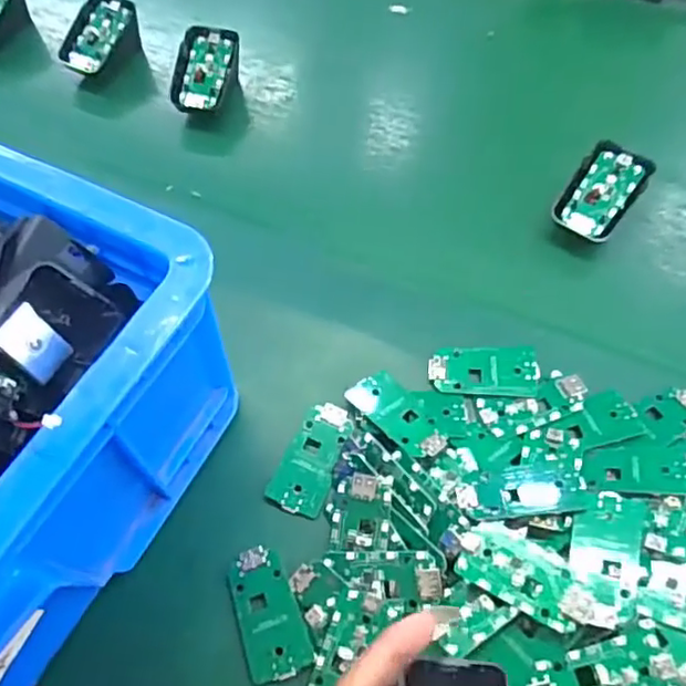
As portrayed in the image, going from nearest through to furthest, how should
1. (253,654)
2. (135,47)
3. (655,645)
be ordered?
(655,645)
(253,654)
(135,47)

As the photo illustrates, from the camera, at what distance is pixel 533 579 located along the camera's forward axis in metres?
0.32

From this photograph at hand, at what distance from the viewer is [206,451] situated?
374 millimetres

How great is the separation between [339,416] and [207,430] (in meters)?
0.08

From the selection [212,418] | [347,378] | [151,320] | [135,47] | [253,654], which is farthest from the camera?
[135,47]

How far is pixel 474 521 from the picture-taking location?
0.34 meters

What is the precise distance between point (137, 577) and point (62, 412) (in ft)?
0.48

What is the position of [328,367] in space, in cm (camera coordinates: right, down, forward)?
(-0.9, 1.6, 41.8)

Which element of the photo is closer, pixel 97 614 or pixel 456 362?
pixel 97 614

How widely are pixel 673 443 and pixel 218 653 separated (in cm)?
26.9

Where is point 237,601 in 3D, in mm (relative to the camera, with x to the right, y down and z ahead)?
(-55, 134, 345)

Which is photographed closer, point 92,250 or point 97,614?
point 92,250

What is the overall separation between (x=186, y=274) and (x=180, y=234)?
0.02 meters

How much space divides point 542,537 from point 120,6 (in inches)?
19.98

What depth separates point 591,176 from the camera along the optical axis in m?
0.46

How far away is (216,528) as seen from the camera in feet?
1.18

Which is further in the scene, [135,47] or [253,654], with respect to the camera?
[135,47]

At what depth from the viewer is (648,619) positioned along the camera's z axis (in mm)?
310

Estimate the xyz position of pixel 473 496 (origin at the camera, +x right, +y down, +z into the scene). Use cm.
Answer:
(6.8, 8.0, 34.7)

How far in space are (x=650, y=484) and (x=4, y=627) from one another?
0.989ft

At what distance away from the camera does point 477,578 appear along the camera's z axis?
323 mm

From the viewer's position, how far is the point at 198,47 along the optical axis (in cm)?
51.6

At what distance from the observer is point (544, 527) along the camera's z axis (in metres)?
0.33
